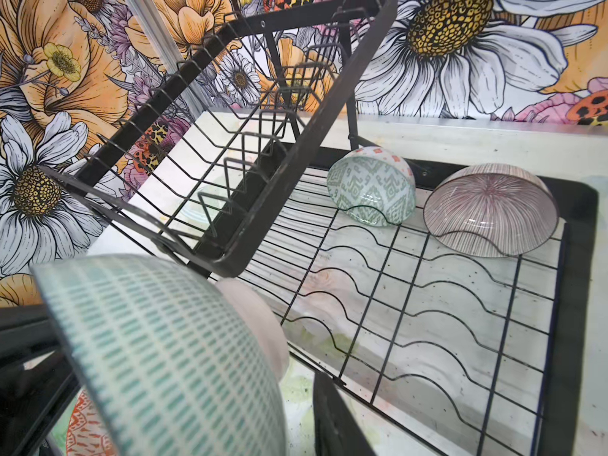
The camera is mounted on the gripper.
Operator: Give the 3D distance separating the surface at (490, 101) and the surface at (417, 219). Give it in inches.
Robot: Roughly 9.9 inches.
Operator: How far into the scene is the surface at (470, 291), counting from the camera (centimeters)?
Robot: Roughly 30.9 centimeters.
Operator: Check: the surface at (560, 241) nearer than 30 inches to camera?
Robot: Yes.
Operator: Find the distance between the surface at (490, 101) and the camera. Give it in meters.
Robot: Roughly 0.466 meters.
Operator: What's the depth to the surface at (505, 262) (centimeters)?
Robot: Roughly 31.9 centimeters.
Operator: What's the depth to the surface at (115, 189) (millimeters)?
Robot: Roughly 627 millimeters.
